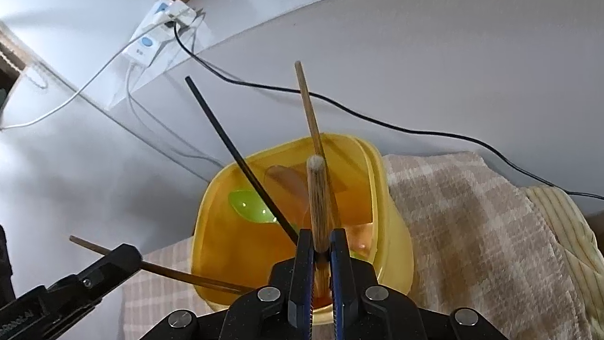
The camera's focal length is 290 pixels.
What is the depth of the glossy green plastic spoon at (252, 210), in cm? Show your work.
True size ≈ 3.6 cm
Edge pixels: (236, 189), (262, 223)
Size in the image = √((262 - 236)² + (223 - 189)²) = 43 px
Depth = focal length · true size / size in the image = 290 · 3.6 / 43 = 24.3 cm
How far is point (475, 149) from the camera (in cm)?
26.8
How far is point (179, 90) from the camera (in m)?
0.34
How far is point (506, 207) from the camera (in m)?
0.23
